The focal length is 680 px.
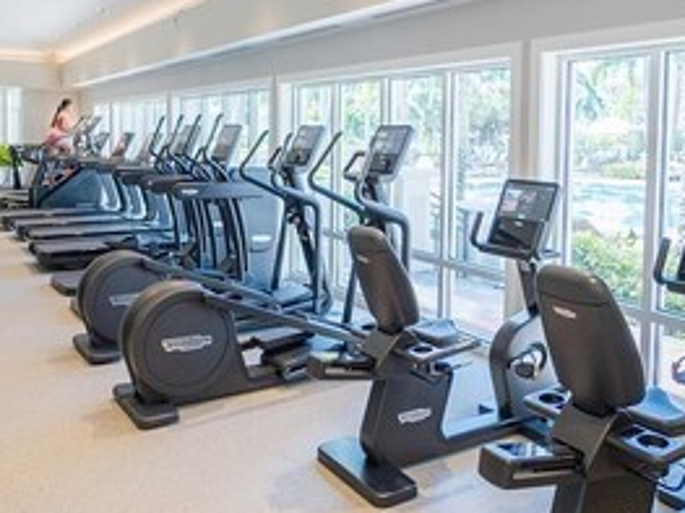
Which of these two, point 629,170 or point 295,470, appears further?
point 629,170

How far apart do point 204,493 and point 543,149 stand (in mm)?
2820

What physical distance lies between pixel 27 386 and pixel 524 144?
3.49 m

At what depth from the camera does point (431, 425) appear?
3417 mm

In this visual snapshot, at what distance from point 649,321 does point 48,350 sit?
13.0ft

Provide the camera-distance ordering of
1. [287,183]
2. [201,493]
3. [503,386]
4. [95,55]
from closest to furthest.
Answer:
[201,493] < [503,386] < [287,183] < [95,55]

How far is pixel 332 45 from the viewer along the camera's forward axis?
6276 millimetres

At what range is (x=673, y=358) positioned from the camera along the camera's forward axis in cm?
406

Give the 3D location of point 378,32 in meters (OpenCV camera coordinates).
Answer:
(0.31, -1.96, 5.65)

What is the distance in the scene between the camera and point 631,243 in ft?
13.5

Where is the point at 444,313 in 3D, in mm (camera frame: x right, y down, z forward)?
(817, 415, 5684)

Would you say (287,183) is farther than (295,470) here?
Yes

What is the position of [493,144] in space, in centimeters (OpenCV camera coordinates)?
(113, -87, 505)

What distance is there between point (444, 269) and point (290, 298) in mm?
1318

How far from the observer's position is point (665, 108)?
3.78 meters

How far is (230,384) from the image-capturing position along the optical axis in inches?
163

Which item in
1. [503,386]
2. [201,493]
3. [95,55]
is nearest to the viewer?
[201,493]

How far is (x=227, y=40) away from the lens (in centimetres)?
726

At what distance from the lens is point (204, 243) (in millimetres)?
6803

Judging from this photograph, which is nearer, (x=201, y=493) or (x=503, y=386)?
(x=201, y=493)

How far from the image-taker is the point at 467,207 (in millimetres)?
4874

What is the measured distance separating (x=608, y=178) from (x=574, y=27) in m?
0.95

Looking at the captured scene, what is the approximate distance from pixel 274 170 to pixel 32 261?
4.50 meters
